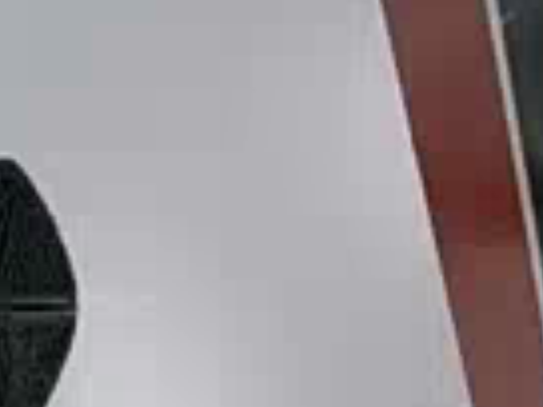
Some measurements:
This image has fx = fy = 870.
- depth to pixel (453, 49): 263.7 cm.
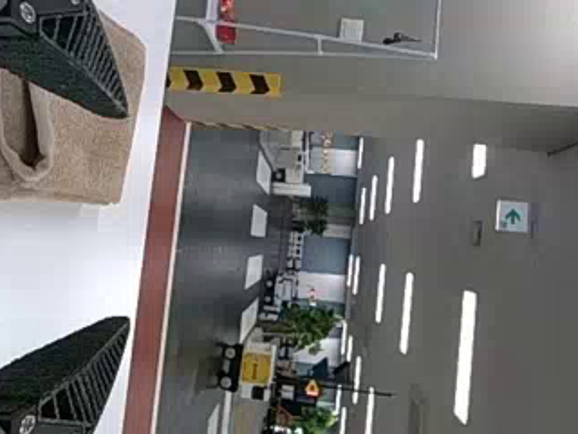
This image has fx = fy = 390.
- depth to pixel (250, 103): 241.7 cm.
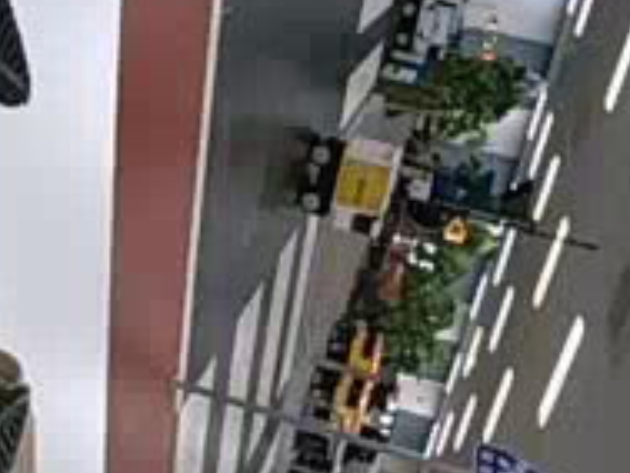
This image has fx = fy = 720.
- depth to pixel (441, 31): 902.4 cm.
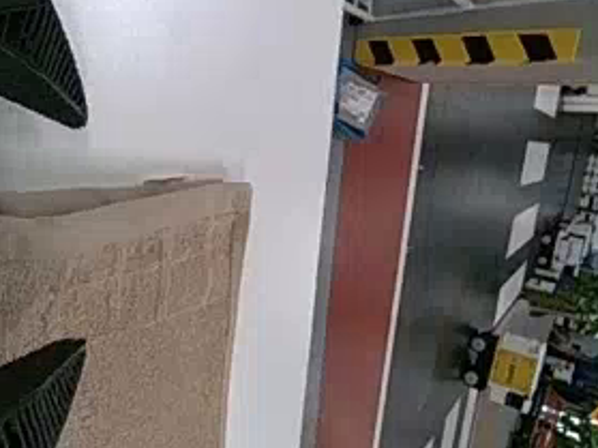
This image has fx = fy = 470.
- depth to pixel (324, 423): 253.4 cm.
